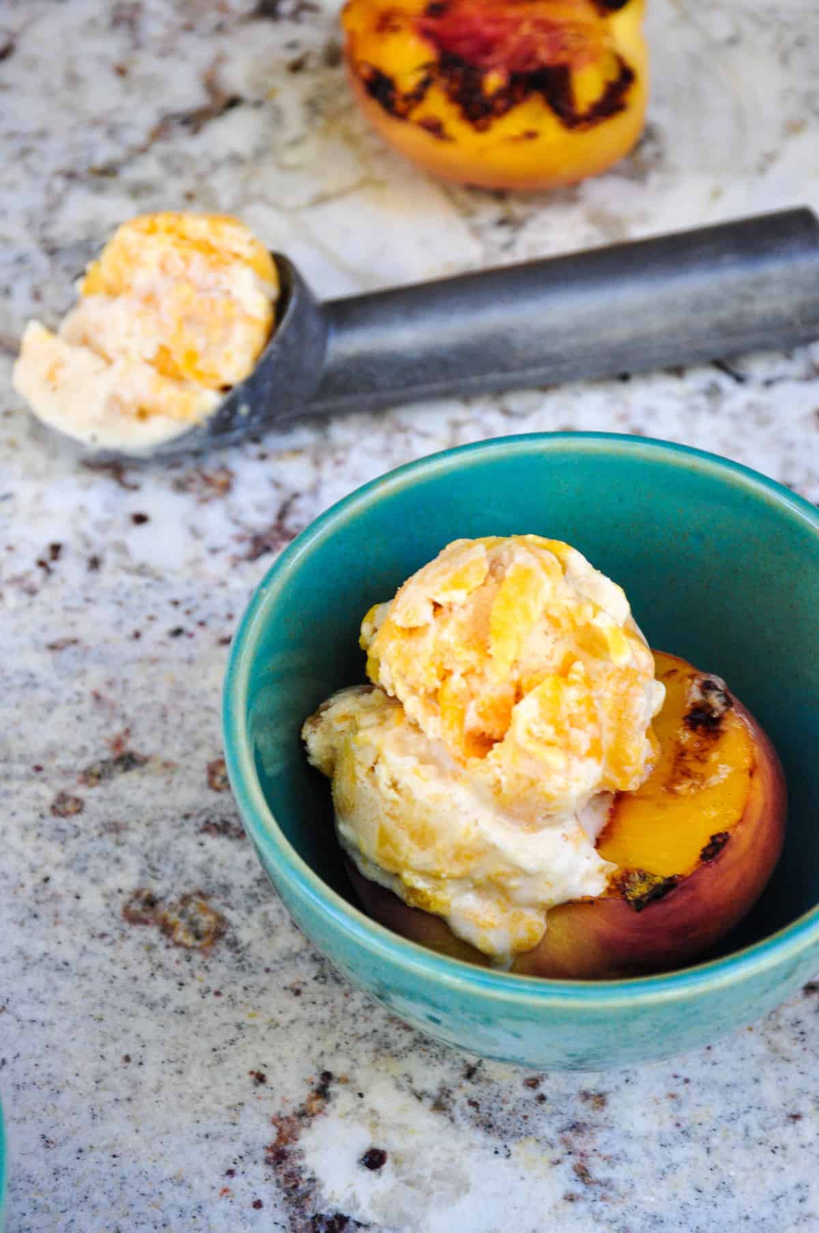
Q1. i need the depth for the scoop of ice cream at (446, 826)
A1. About 33.8 cm.

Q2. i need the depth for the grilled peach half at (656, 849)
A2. About 33.9 cm.

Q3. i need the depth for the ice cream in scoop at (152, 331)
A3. About 46.0 cm.

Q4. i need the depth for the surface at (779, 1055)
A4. About 37.3 cm.

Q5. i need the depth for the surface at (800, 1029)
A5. About 37.7 cm.

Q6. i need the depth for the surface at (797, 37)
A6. About 57.0 cm.

